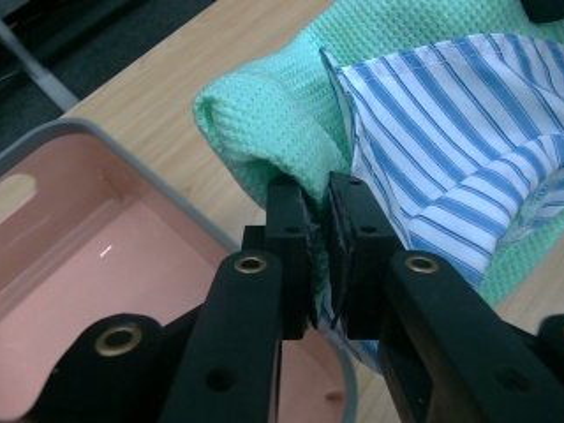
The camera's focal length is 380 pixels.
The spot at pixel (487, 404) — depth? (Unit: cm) 4.4 cm
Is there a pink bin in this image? Yes
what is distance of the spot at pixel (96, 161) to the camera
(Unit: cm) 29.5 cm
